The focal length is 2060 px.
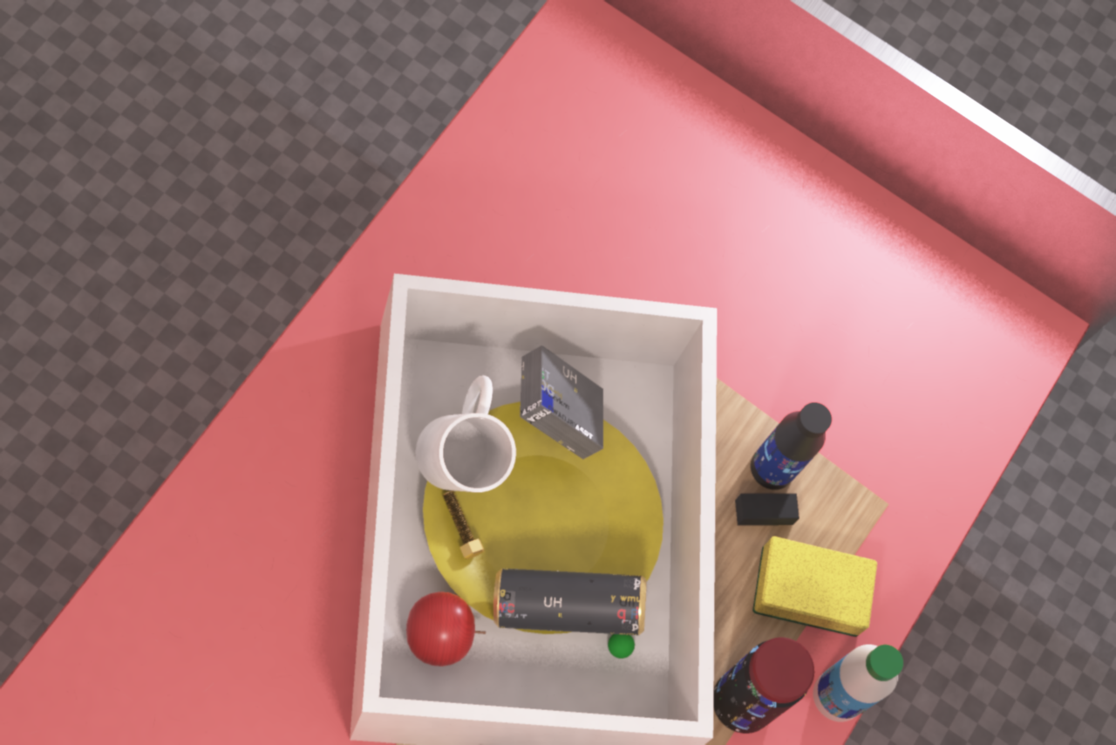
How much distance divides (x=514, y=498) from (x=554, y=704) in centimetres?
19.6

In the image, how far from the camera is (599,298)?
6.190 feet

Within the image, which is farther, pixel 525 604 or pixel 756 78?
pixel 756 78

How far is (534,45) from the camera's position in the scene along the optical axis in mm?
2112

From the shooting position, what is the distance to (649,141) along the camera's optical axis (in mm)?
2096

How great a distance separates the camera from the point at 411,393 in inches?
76.58

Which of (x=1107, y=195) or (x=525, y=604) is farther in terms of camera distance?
(x=1107, y=195)

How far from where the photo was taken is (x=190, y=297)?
104.98 inches

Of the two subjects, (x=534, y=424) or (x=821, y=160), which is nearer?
(x=534, y=424)

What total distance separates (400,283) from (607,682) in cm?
40.9

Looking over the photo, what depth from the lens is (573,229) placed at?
6.704ft

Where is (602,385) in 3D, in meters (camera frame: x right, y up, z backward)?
(0.043, -0.012, -1.984)

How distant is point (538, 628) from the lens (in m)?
1.829

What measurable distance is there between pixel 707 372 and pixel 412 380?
283 millimetres

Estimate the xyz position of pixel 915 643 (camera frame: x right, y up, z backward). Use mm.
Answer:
(464, -352, -2674)

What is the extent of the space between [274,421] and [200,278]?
0.807 meters

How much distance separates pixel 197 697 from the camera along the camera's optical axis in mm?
1810
